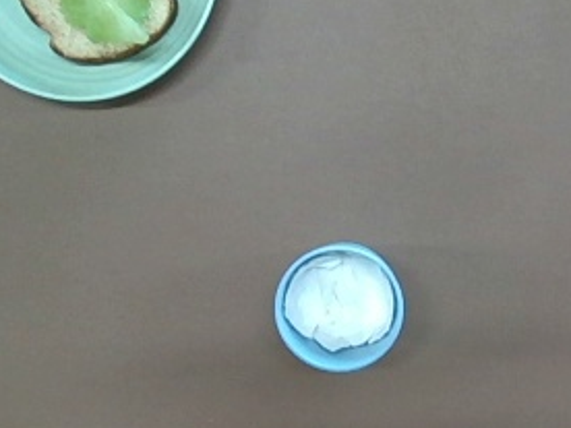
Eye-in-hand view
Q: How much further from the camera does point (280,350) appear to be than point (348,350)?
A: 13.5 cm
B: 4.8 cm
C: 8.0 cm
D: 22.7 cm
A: C
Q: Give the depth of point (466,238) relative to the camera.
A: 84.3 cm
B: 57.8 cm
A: B
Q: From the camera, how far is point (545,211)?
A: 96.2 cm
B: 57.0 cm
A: B
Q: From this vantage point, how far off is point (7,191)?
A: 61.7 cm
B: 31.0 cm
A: A
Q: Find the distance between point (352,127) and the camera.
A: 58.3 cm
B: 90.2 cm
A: A
